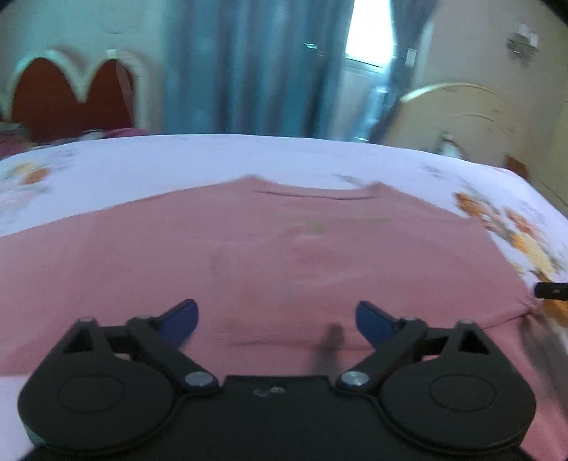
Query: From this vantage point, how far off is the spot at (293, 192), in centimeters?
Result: Roughly 33.3cm
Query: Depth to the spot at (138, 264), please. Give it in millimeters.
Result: Roughly 205mm
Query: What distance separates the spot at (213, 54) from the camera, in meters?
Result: Roughly 0.942m
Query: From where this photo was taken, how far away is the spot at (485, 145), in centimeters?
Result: Roughly 135.9cm
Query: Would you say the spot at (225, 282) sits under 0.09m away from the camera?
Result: No
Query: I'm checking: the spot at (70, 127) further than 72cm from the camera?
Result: Yes
